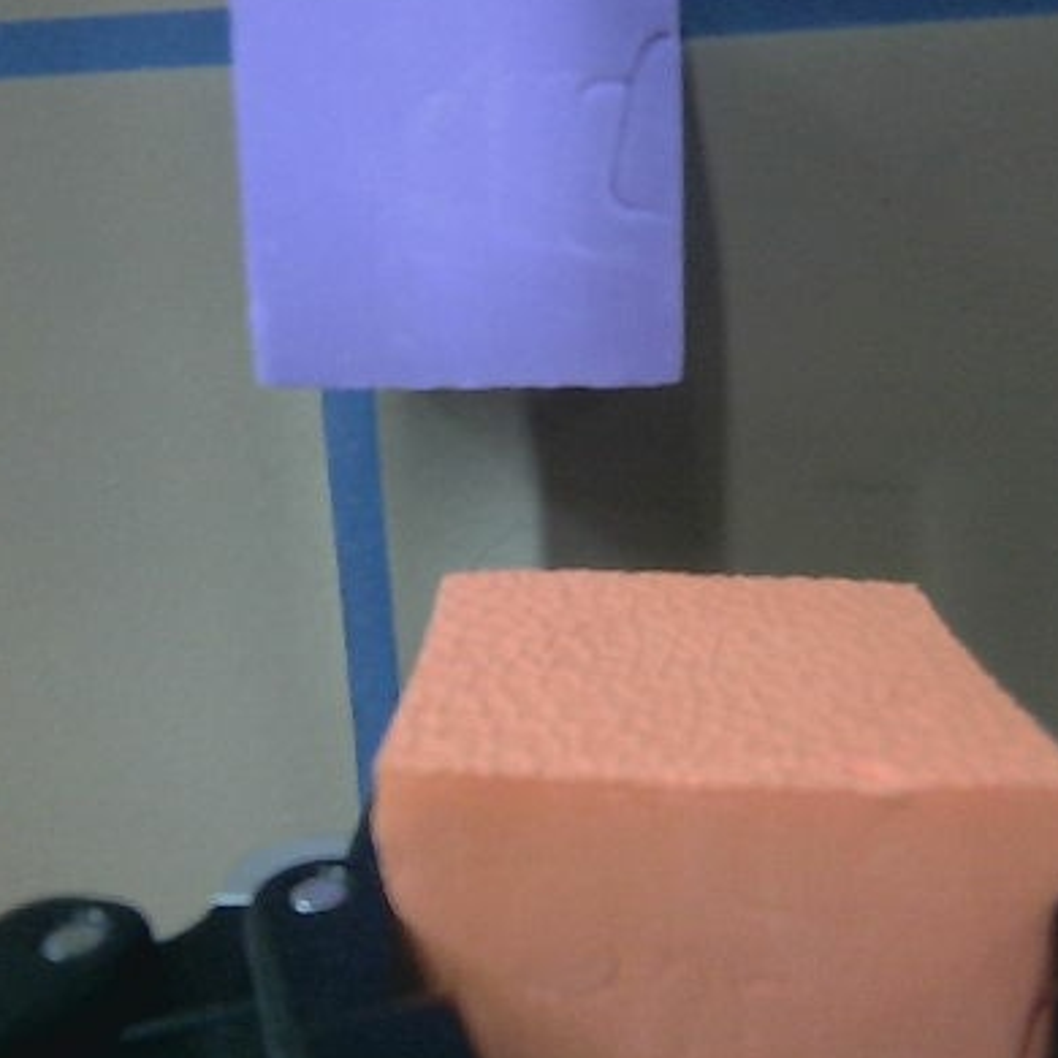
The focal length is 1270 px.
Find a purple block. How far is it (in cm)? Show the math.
Pixel: (457, 80)
Opposite edges: (239, 162), (678, 144)
Size in pixels = √((678 − 239)² + (162 − 144)²) = 439 px
True size ≈ 5.9 cm
Depth = focal length × true size / size in pixels = 1270 × 5.9 / 439 = 17.1 cm
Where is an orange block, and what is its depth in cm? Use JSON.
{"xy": [728, 839], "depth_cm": 10.5}
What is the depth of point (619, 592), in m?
0.147
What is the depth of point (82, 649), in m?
0.251
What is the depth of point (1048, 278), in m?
0.225
